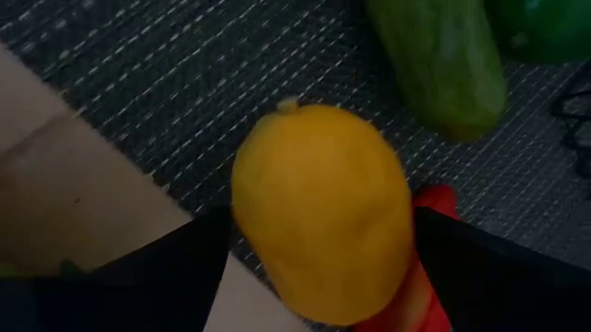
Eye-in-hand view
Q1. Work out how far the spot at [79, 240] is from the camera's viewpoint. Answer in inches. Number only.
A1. 4.0

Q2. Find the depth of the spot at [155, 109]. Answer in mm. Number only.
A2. 103

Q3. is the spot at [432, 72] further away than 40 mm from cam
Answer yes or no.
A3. yes

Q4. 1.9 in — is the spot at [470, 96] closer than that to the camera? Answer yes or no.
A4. no

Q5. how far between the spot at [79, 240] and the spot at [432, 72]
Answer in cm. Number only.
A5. 13.4

